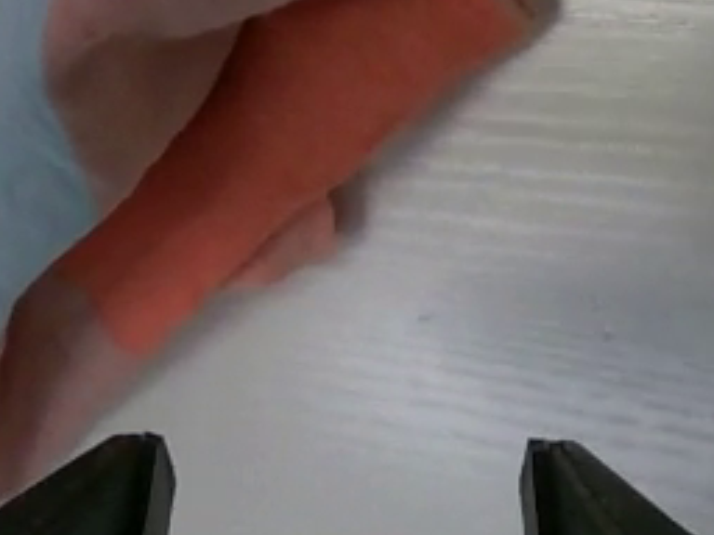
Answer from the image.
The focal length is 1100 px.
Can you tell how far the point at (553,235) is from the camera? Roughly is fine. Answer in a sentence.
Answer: The point at (553,235) lies at roughly 180 mm from the camera.
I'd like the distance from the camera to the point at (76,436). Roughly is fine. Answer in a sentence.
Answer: The point at (76,436) appears at a camera distance of 248 mm.
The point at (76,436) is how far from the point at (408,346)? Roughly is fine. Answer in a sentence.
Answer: The distance separating the point at (408,346) and the point at (76,436) is roughly 90 mm.
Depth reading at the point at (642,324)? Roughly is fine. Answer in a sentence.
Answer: Judging by eye, the point at (642,324) is 180 mm from the camera.
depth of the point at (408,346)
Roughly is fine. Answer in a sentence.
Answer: From the viewpoint of this photo, the point at (408,346) is 200 mm away.
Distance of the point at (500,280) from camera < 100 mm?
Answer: no
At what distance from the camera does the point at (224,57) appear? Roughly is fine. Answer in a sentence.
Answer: In camera coordinates, the point at (224,57) has a depth of 180 mm.
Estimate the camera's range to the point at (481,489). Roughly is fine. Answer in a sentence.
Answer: From where the picture was taken, the point at (481,489) is about 205 mm away.
